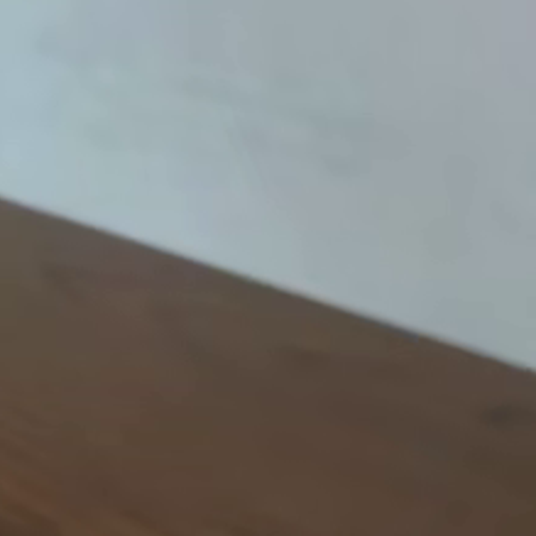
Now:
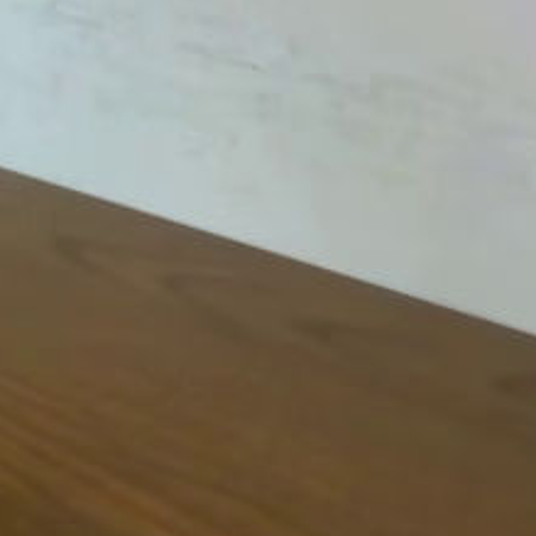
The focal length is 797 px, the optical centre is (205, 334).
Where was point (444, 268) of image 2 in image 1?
[432, 299]
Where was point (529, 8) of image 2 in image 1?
[515, 48]
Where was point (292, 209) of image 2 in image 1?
[283, 240]
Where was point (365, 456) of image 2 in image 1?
[354, 488]
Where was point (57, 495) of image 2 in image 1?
[49, 528]
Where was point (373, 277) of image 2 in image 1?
[363, 308]
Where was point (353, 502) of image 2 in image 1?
[342, 535]
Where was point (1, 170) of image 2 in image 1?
out of view
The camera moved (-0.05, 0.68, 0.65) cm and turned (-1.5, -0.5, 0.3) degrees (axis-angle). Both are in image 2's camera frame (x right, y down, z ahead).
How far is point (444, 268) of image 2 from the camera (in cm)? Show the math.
Same point in image 1: (432, 299)
Lens distortion: small
Corrected for the turn = (432, 299) rotated by (1.5, 0.5, -0.3) degrees = (440, 277)
Disparity in y = 277 - 268 = 9 px, too small to triangulate
Depth ≈ 59.2 cm
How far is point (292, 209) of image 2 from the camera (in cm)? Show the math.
Same point in image 1: (283, 240)
Lens distortion: small
Corrected for the turn = (283, 240) rotated by (1.5, 0.5, -0.3) degrees = (290, 218)
Disparity in y = 218 - 209 = 9 px, too small to triangulate
Depth ≈ 61.9 cm
